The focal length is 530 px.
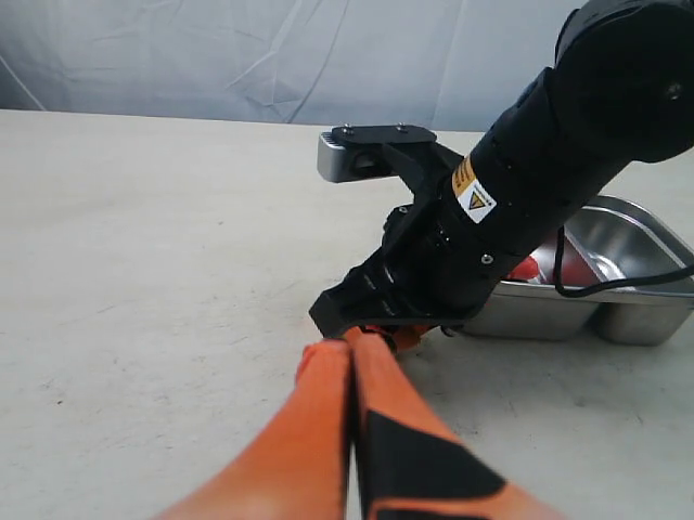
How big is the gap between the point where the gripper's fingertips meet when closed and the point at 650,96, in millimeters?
155

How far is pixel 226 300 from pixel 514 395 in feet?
0.70

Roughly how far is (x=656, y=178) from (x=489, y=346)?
0.48 meters

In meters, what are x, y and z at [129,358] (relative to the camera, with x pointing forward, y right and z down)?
(0.340, -0.136, 0.078)

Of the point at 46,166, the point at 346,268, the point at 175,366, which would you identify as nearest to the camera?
the point at 175,366

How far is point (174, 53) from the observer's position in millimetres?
658

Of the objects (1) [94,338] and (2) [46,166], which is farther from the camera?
(2) [46,166]

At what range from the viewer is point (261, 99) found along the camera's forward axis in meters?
0.72

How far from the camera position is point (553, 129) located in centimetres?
22.0

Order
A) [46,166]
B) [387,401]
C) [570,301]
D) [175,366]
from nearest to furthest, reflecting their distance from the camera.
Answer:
1. [387,401]
2. [175,366]
3. [570,301]
4. [46,166]

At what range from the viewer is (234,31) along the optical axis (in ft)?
2.17

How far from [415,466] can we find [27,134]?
0.61 meters

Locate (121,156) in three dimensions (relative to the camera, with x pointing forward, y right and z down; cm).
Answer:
(55.5, -23.0, -8.1)

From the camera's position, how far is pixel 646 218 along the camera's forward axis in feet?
1.60

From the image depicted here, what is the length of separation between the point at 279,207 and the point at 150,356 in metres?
0.21

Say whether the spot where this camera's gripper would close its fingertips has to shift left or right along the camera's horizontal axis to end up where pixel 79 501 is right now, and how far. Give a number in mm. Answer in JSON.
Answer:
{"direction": "left", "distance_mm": 131}

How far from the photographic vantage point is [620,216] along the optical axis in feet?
1.65

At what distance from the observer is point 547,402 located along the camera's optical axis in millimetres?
362

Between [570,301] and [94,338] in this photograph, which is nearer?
[94,338]

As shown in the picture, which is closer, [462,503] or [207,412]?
[462,503]

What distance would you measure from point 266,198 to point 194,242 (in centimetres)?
10.0

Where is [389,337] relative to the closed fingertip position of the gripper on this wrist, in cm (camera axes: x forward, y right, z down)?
(20.9, 2.6, 3.1)

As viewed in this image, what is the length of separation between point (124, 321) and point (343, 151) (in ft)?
0.64

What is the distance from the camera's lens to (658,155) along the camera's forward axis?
20.6 centimetres

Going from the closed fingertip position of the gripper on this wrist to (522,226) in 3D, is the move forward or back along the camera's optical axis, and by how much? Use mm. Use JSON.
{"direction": "forward", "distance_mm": 132}

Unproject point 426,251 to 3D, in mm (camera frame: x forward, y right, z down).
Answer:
(284, 43, 9)

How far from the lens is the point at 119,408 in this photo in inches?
12.16
